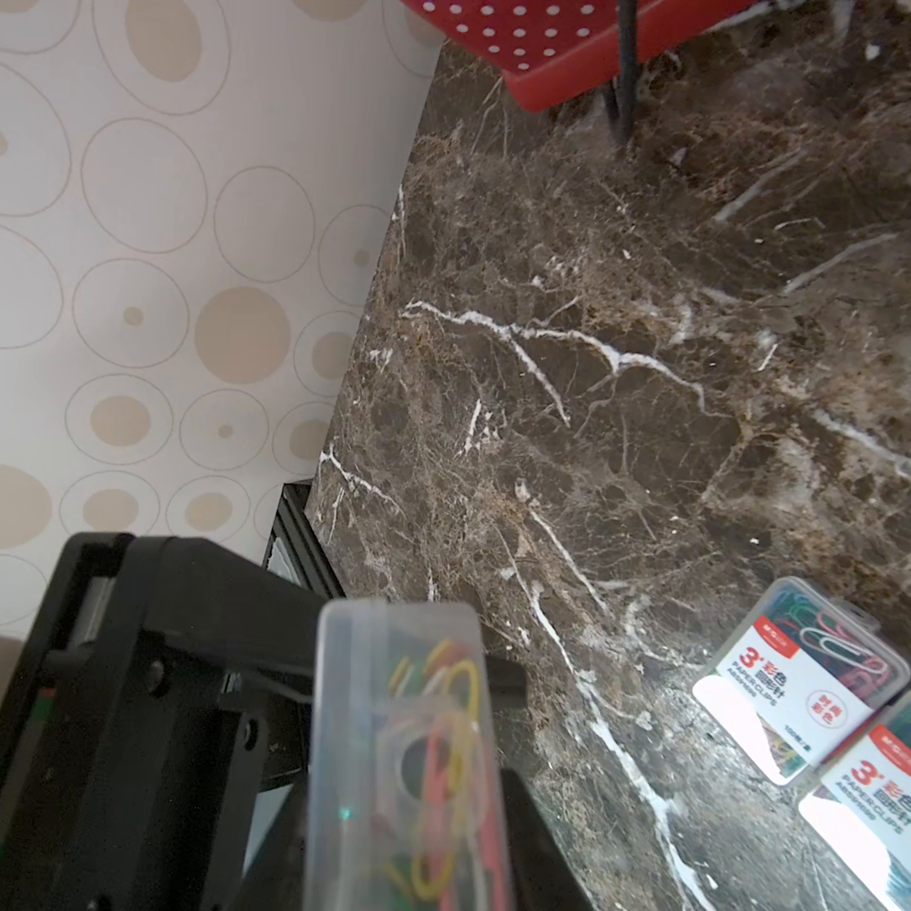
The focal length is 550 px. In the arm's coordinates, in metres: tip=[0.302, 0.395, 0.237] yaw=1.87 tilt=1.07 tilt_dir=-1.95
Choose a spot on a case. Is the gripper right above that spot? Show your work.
Case: pixel (408, 808)
Where the gripper would land: (842, 672)
Gap right in the image: about 0.023 m, after correcting for the viewing angle (in raw pixels, the point is left of the landing spot)
Gap up in the image: about 0.010 m, after correcting for the viewing angle (in raw pixels, the point is below the landing spot)
Image right, in the arm's axes = (cos(yaw), sin(yaw)) = (cos(1.87), sin(1.87)) = (-0.295, 0.956)
Image up, in the arm's axes = (-sin(yaw), cos(yaw)) = (-0.956, -0.295)
Move = gap right * image right + gap up * image up = 0.023 * (-0.295, 0.956) + 0.010 * (-0.956, -0.295) = (-0.016, 0.019) m
Target = tip + move = (0.302, 0.395) + (-0.016, 0.019) = (0.286, 0.414) m
Length of the move = sqrt((-0.016)^2 + 0.019^2) = 0.025 m
Lined up (within 0.02 m)? 0.025 >= 0.02, so no
